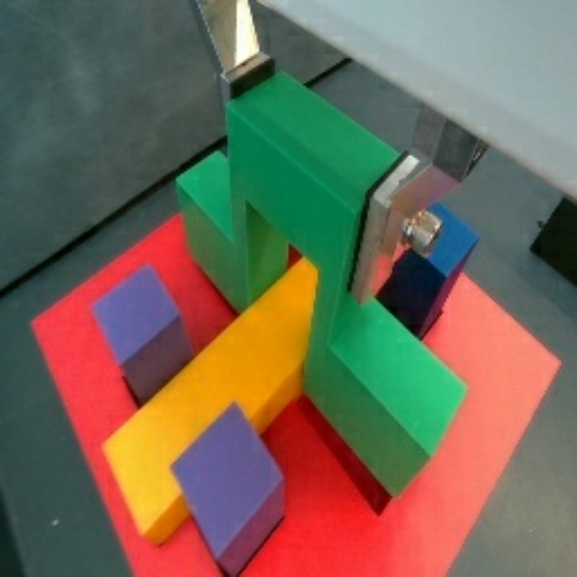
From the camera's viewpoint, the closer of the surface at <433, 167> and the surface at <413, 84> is the surface at <413, 84>.
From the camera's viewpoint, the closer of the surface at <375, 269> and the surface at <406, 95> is the surface at <375, 269>.
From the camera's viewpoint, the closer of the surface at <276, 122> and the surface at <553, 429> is the surface at <276, 122>.
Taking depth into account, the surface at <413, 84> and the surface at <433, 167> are 3.1 cm apart.
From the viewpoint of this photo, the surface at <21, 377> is 26.1 cm away.
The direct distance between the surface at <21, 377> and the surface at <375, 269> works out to 27.2 cm.
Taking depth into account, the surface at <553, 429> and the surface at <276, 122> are 25.5 cm apart.
